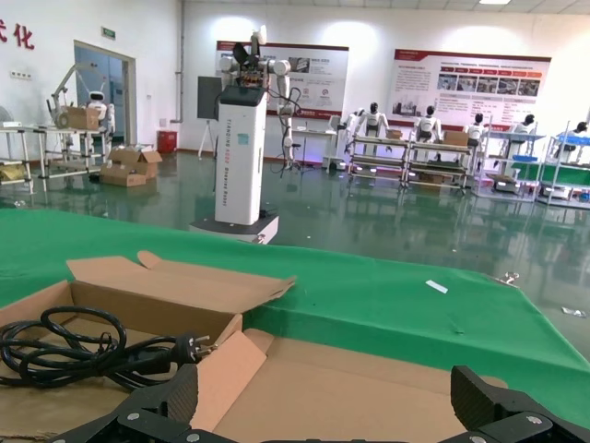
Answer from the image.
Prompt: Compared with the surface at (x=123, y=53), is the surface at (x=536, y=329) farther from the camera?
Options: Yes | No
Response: No

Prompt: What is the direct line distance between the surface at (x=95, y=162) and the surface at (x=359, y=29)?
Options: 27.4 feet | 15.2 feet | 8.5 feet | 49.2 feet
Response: 15.2 feet

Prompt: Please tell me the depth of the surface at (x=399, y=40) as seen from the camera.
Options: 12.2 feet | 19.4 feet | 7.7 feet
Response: 19.4 feet

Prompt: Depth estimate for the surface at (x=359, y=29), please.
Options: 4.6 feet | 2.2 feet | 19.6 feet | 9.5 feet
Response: 19.6 feet

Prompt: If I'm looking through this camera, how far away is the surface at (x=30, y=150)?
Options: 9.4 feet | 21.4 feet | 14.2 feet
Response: 14.2 feet

